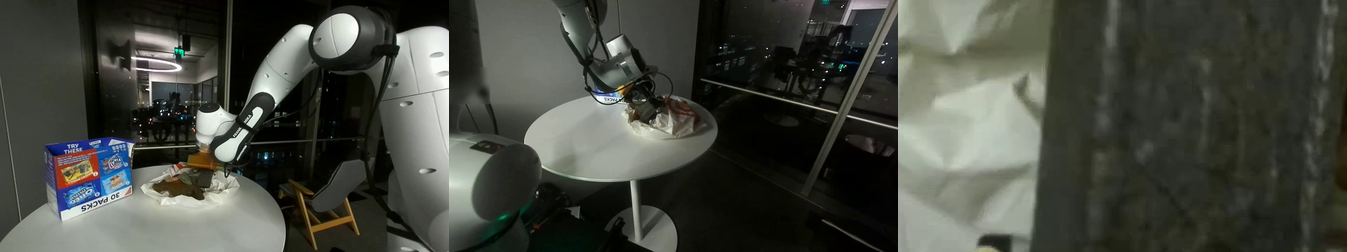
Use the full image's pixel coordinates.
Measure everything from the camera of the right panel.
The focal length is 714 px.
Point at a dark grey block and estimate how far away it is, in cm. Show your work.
Pixel: (1187, 134)
Endpoints: (1041, 139), (1333, 168)
Size in pixels = sqrt((1333 - 1041)**2 + (168 - 139)**2) = 293 px
Actual size ~ 5.4 cm
Distance = focal length * actual size / size in pixels = 714 * 5.4 / 293 = 13.2 cm
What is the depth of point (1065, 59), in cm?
12.8
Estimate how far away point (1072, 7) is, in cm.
12.6
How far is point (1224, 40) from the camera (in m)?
0.124
